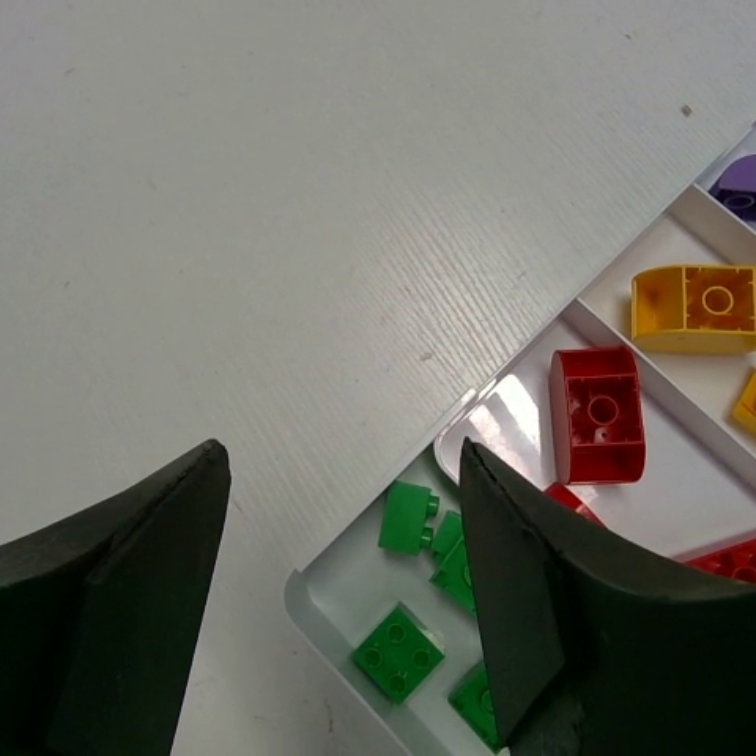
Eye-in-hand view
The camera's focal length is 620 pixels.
[request] In normalised coordinates running from -1 at the left edge to +1 at the right edge, is the tray at <712, 484>'s horizontal coordinate negative or positive?
[reply] Positive.
[request] Which side of the tray at <712, 484> would you tap to send it toward the middle of the picture, right or left?
[reply] Right.
